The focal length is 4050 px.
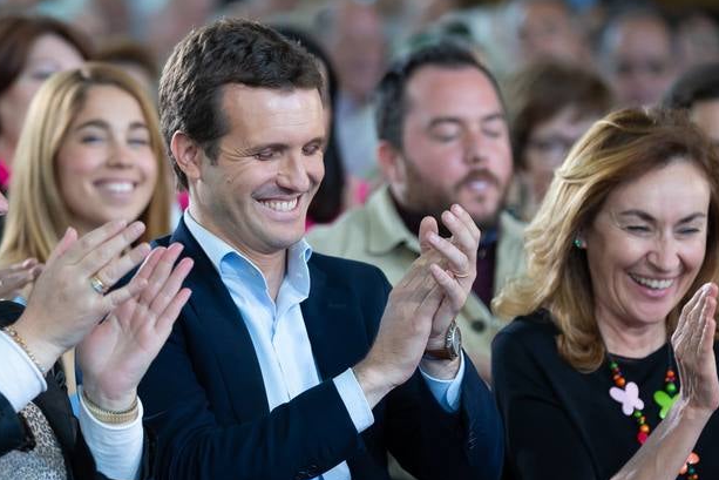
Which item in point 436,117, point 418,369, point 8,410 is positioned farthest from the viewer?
point 436,117

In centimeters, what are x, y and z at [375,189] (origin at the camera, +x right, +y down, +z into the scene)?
(4, -13, 1020)

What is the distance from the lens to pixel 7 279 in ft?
24.3

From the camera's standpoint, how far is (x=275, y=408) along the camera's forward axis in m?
6.33

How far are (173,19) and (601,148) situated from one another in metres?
9.82

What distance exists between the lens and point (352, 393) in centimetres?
615

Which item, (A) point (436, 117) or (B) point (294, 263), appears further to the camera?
(A) point (436, 117)

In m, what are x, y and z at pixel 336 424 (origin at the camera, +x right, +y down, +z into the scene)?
(-0.04, 0.28, 6.13)

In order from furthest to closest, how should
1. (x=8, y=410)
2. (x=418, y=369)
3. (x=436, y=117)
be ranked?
(x=436, y=117), (x=418, y=369), (x=8, y=410)

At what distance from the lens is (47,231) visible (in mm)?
8806

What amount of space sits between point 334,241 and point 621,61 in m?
6.32

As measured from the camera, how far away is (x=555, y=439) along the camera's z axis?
711cm

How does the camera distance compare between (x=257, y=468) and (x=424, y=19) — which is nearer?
(x=257, y=468)

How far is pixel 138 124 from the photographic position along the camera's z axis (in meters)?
8.89

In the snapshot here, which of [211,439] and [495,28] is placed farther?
[495,28]

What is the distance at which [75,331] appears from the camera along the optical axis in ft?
18.6

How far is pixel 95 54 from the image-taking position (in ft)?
35.7

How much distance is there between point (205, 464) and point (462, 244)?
518mm

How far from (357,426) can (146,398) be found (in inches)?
19.8

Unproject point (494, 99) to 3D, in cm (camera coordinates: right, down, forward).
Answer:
(31, -32, 924)

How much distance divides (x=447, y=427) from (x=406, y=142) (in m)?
2.73

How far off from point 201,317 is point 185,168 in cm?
37

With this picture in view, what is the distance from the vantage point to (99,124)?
883 cm
